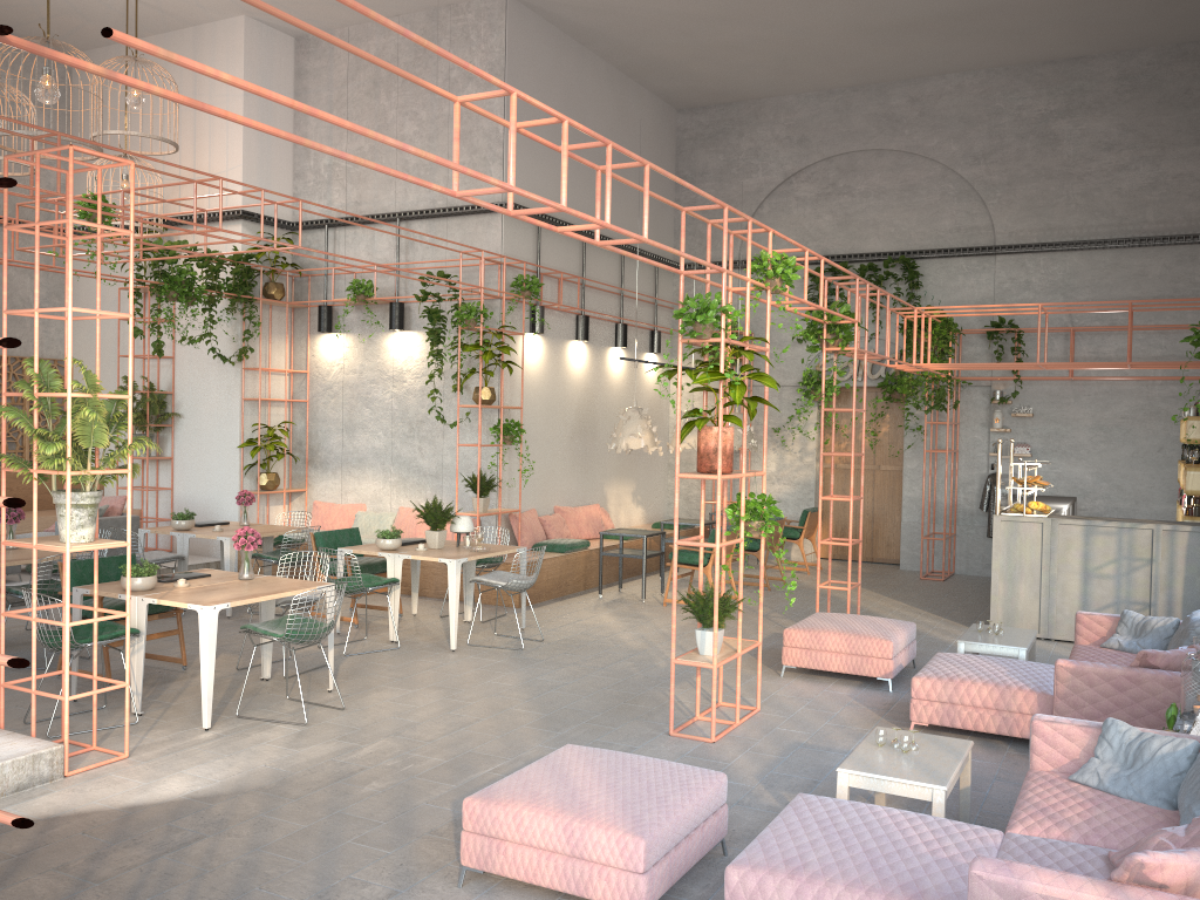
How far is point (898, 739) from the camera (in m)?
5.285
